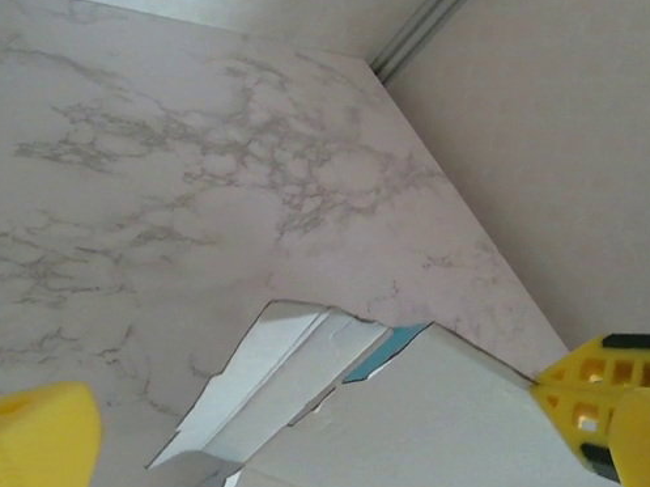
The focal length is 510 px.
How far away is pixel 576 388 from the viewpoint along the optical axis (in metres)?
0.20

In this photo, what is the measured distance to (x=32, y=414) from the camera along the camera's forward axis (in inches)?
3.13

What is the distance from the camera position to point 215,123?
48.2cm

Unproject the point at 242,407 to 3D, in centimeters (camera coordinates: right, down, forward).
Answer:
(-3.8, 7.6, 23.7)

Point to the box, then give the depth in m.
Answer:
(483, 439), 0.245 m

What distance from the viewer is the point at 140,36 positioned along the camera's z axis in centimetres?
48.8

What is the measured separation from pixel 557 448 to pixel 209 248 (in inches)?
10.58

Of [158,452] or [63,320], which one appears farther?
[63,320]

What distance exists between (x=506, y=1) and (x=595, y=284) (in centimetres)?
41.4

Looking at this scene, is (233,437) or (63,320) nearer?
(233,437)

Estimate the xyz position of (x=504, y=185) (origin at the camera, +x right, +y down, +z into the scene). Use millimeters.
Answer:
(265, -86, 747)

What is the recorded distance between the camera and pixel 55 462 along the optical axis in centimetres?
8.4

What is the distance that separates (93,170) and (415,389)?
0.27 m

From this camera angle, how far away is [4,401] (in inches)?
3.37

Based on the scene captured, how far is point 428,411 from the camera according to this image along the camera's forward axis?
0.766ft

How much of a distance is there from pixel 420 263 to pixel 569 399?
37.1 cm

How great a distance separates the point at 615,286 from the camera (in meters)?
0.67

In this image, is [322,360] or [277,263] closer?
[322,360]
